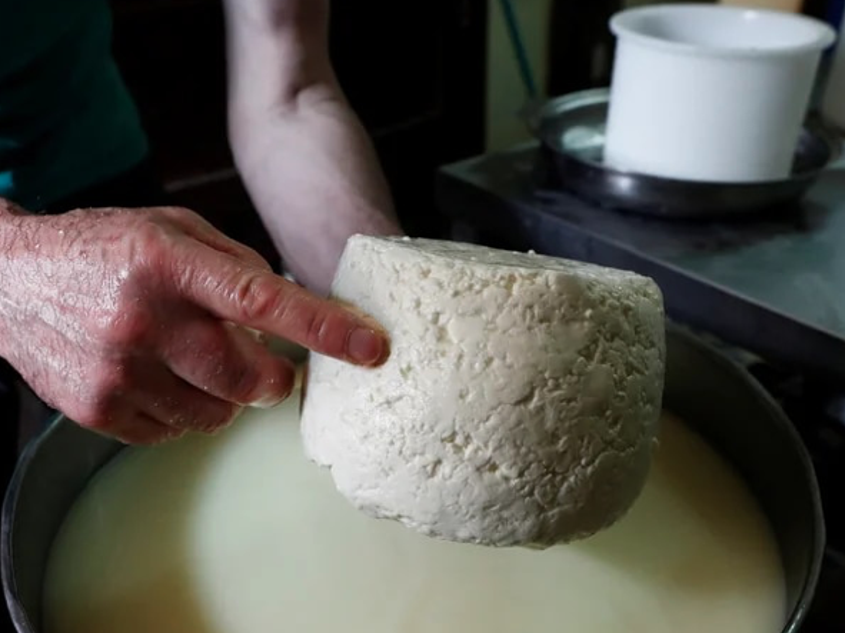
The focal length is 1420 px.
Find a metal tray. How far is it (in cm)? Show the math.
Pixel: (646, 192)
Edge pixels: (541, 149), (807, 189)
Span in the image = sqrt((807 - 541)**2 + (189 - 149)**2) = 269 px
Actual span ~ 21.6 cm
Distance from the camera = focal length * actual span / span in the image = 1420 * 21.6 / 269 = 114.0 cm
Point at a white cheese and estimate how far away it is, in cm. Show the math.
Pixel: (491, 393)
Edge pixels: (308, 385), (659, 399)
Span in the image = sqrt((659 - 308)**2 + (399 - 385)**2) = 351 px
Actual span ~ 17.6 cm
Distance from the camera = focal length * actual span / span in the image = 1420 * 17.6 / 351 = 71.2 cm
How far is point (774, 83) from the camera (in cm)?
105.1
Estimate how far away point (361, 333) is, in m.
0.694
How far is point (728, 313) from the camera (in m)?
1.012
